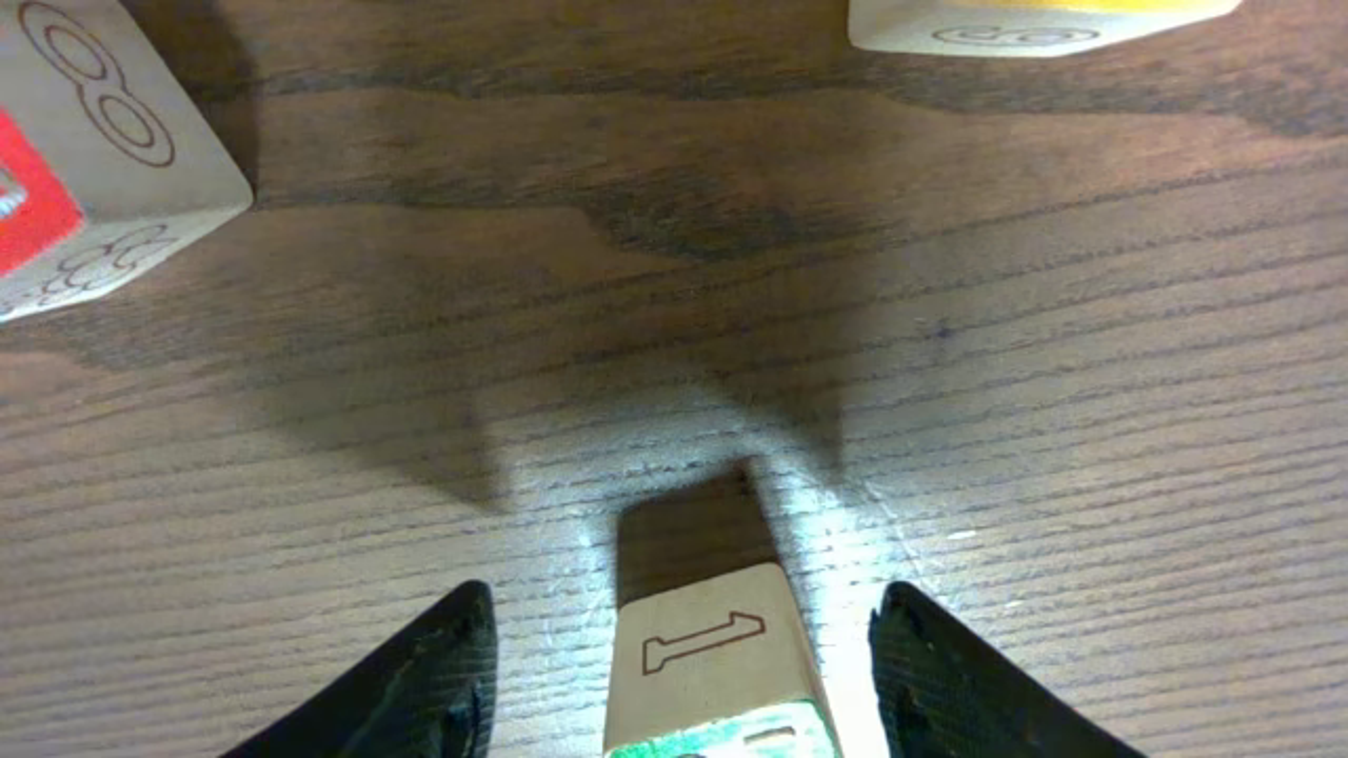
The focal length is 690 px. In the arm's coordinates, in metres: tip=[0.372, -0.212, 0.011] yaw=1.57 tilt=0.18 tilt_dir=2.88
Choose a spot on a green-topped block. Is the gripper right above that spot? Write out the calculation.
Green-topped block: at (712, 645)
Going straight down, the gripper lands at: (668, 549)
Error right in the image ≈ 0.006 m
Error up in the image ≈ -0.006 m
Image right, in the arm's axes = (cos(yaw), sin(yaw)) = (cos(1.57), sin(1.57)) = (0.001, 1.000)
Image up, in the arm's axes = (-sin(yaw), cos(yaw)) = (-1.000, 0.001)
Move = error right × image right + error up × image up = 0.006 × (0.001, 1.000) + (-0.006) × (-1.000, 0.001) = (0.006, 0.006) m
New position = tip + move = (0.372, -0.212) + (0.006, 0.006) = (0.378, -0.206) m
Distance to move = √(0.006² + 0.006²) = 0.008 m
Lined up (within 0.02 m)? 0.008 < 0.02, so yes
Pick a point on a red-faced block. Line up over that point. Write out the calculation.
Red-faced block: at (95, 127)
Going straight down, the gripper lands at: (668, 549)
Error right in the image ≈ -0.061 m
Error up in the image ≈ 0.064 m
Image right, in the arm's axes = (cos(yaw), sin(yaw)) = (cos(1.57), sin(1.57)) = (0.001, 1.000)
Image up, in the arm's axes = (-sin(yaw), cos(yaw)) = (-1.000, 0.001)
Move = error right × image right + error up × image up = -0.061 × (0.001, 1.000) + 0.064 × (-1.000, 0.001) = (-0.064, -0.061) m
New position = tip + move = (0.372, -0.212) + (-0.064, -0.061) = (0.308, -0.273) m
Distance to move = √((-0.064)² + (-0.061)²) = 0.088 m
Lined up already (within 0.02 m)? 0.088 ≥ 0.02, so no
